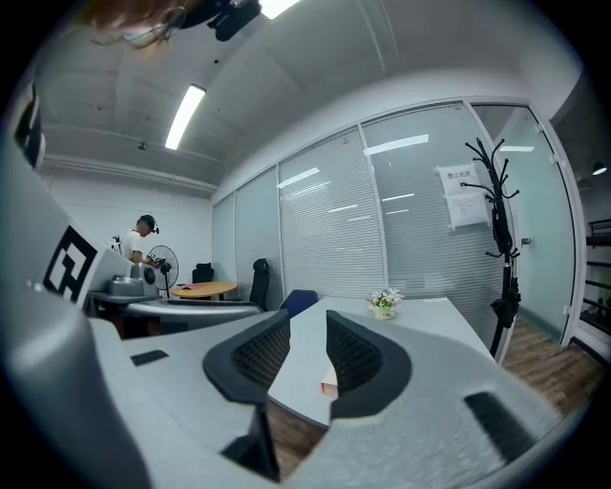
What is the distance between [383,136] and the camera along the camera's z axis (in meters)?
1.014

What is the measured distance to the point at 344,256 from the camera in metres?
1.206

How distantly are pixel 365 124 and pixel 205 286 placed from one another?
9.517ft

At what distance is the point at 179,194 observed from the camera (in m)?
2.527

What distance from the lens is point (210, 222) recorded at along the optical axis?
116.07 inches

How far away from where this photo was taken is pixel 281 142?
1.728 meters

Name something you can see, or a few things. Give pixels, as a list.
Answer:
- person [136,241]
- folder [328,385]

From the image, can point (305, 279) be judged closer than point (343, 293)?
No

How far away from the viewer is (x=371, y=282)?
1.062 metres

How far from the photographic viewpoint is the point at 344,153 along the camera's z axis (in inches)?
48.40

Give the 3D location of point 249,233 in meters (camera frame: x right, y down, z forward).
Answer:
(-0.829, -0.092, 1.982)

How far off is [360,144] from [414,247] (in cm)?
100.8

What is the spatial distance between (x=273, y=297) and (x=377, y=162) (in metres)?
1.784

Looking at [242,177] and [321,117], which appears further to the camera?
[242,177]

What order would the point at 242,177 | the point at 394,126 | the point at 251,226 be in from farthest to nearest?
the point at 242,177, the point at 251,226, the point at 394,126

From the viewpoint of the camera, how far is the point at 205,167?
9.825ft

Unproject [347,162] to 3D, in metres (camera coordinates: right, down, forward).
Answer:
(0.375, -0.712, 1.210)

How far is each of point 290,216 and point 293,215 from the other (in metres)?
0.042
